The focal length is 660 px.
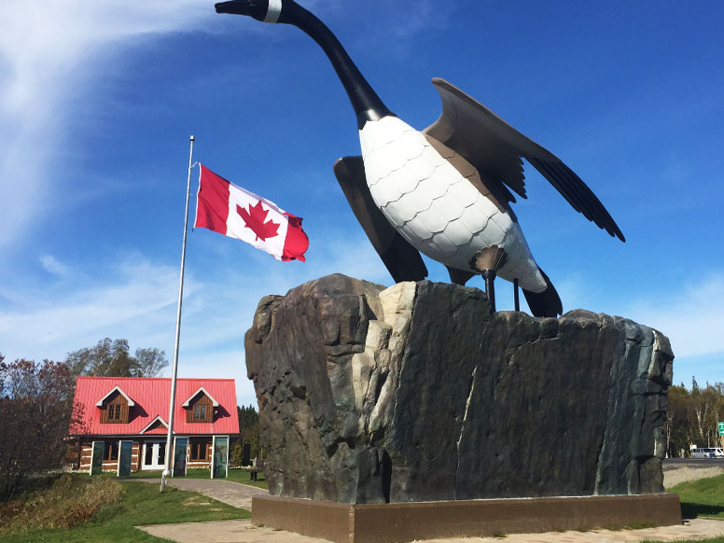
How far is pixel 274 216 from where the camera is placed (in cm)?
1472

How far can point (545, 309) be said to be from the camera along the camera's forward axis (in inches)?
382

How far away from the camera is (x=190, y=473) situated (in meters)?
23.4

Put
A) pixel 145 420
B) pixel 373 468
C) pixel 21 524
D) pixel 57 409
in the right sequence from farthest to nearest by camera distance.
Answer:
pixel 145 420
pixel 57 409
pixel 21 524
pixel 373 468

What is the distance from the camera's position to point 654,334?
32.0 ft

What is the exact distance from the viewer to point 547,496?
8.48 metres

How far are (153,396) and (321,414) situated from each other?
22343mm

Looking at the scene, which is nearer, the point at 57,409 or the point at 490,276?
the point at 490,276

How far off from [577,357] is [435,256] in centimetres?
238

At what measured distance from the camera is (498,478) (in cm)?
809

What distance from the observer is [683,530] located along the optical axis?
882 centimetres

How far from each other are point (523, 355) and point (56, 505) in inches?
522

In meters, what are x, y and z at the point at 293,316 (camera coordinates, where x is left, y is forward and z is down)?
(0.86, 8.49, 0.57)

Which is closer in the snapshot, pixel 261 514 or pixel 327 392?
pixel 327 392

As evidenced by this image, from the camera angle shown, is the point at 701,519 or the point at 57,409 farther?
the point at 57,409

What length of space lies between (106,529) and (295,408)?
357 cm

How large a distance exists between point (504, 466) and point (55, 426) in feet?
56.6

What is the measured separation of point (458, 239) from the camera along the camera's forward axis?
27.4 feet

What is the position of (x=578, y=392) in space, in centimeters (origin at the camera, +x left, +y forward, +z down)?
(-293, 889, 163)

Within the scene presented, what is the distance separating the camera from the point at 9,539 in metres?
10.3

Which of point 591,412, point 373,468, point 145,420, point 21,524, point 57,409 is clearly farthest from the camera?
point 145,420

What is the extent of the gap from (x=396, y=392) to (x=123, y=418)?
2248 cm

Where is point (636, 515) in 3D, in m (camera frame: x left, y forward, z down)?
(-3.80, 9.11, 3.37)
